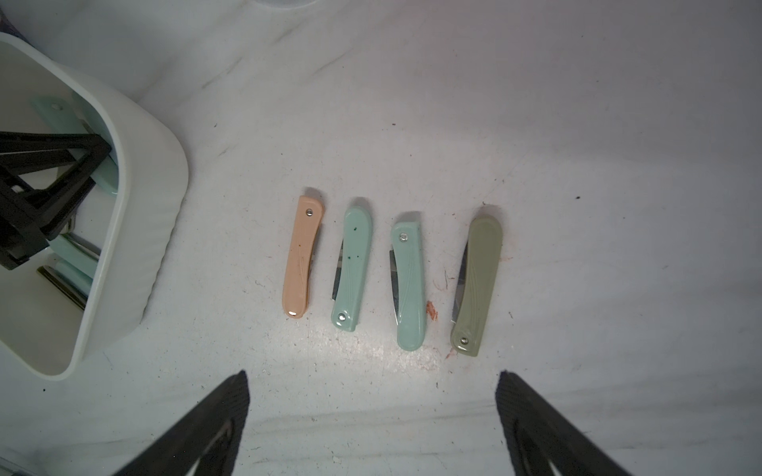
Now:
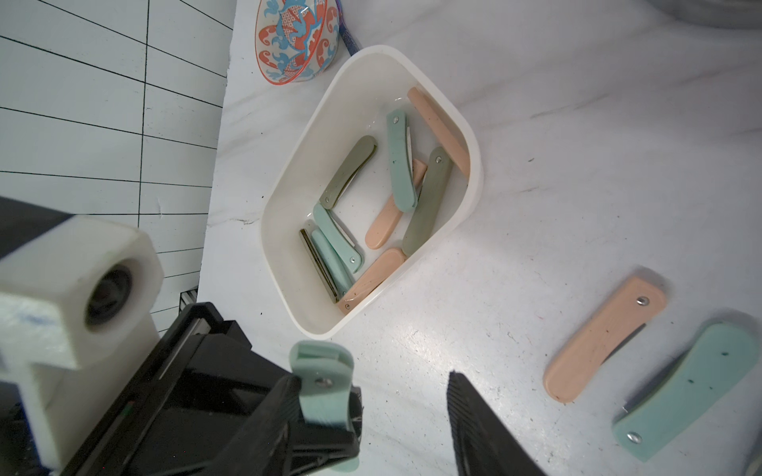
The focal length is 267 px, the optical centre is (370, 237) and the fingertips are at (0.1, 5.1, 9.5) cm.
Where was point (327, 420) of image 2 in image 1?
out of view
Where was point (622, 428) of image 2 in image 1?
[334, 314]
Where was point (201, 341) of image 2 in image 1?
out of view
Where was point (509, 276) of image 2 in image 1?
[238, 232]
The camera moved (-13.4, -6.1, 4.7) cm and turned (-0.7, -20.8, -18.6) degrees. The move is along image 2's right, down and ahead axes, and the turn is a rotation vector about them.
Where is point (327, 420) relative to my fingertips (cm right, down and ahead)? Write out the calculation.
In image 1: out of view, so can't triangulate
Depth by eye ~ 10.8 cm
Right of the camera ~ -1.7 cm
Down from the camera ~ 6.9 cm
Offset = (right, down, depth) - fingertips = (-1.7, 6.9, 10.8) - (0.1, 5.1, 9.5) = (-1.8, 1.8, 1.3) cm
Between the fingers? no
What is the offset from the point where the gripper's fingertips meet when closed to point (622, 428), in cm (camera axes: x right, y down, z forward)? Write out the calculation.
In image 1: (334, 314)
Lens distortion: small
With the camera's turn undone = (334, 314) rotated by (0.7, 20.8, 18.6) degrees = (408, 311)
Parallax in x = 408 - 622 = -214 px
Pixels from centre = 408 - 370 = 38 px
Depth = (focal length * move right - pixels from centre * move ahead) / parallax = (267 * (-13.4) - 38 * 4.7) / (-214) = (-3577.8 - 178.6) / (-214) = -3756.4 / (-214) = 17.6 cm
Right of the camera ~ 16.7 cm
Down from the camera ~ 11.7 cm
Offset = (right, down, depth) - fingertips = (16.7, 11.7, 17.6) - (0.1, 5.1, 9.5) = (16.6, 6.6, 8.1) cm
Between the fingers? no
